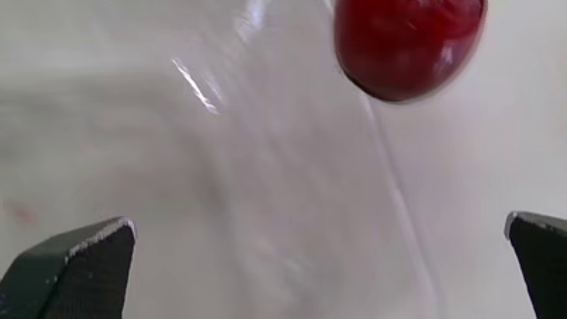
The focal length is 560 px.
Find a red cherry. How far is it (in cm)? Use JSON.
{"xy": [409, 14], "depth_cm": 9.8}
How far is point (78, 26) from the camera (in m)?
0.190
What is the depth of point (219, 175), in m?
0.200
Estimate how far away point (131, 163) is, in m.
0.188
